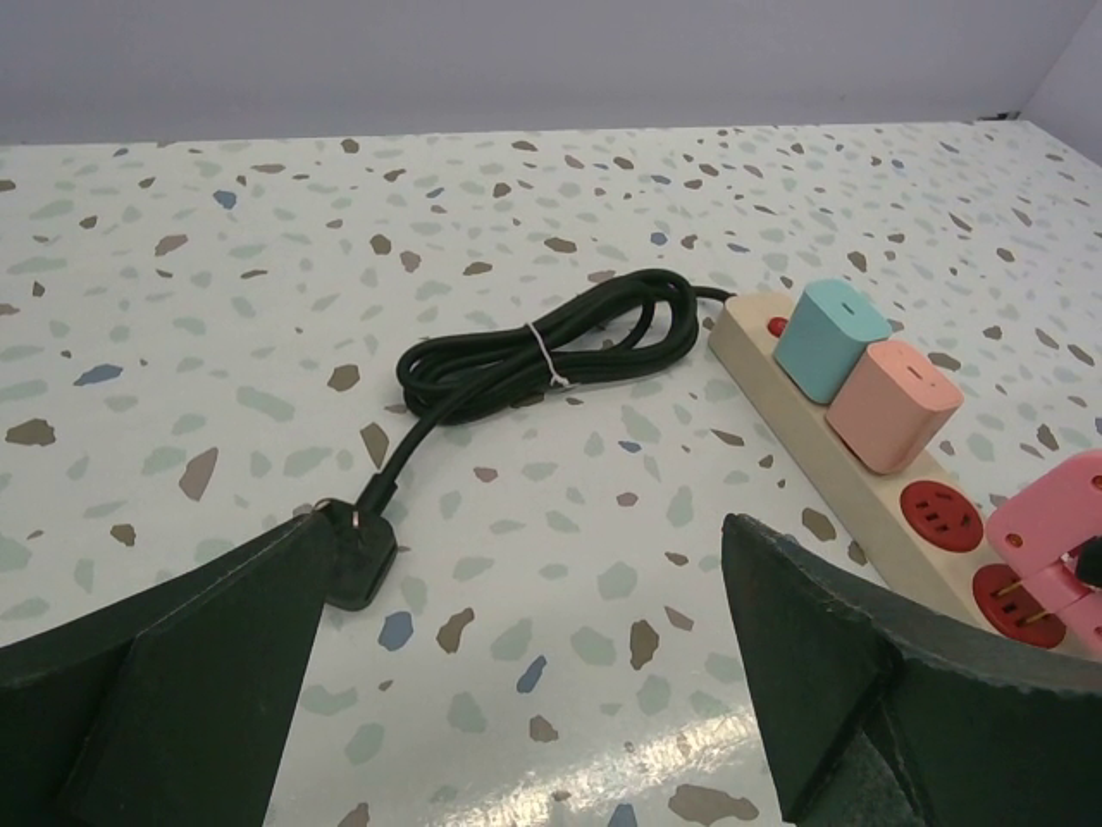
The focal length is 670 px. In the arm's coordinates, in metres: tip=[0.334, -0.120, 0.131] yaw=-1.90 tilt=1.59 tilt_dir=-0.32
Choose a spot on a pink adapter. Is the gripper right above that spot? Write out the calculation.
Pink adapter: pixel (1039, 529)
Going straight down, the gripper lands at: (491, 721)
Offset right in the picture ≈ 0.192 m
Offset up in the picture ≈ 0.052 m
Picture right, in the arm's axes = (cos(yaw), sin(yaw)) = (cos(-1.90), sin(-1.90)) = (-0.323, -0.946)
Picture up, in the arm's axes = (-sin(yaw), cos(yaw)) = (0.946, -0.323)
Move = offset right × picture right + offset up × picture up = 0.192 × (-0.323, -0.946) + 0.052 × (0.946, -0.323) = (-0.013, -0.198) m
New position = tip + move = (0.334, -0.120) + (-0.013, -0.198) = (0.321, -0.318) m
Length of the move = √((-0.013)² + (-0.198)²) = 0.198 m
Lined up (within 0.02 m)? 0.198 ≥ 0.02, so no
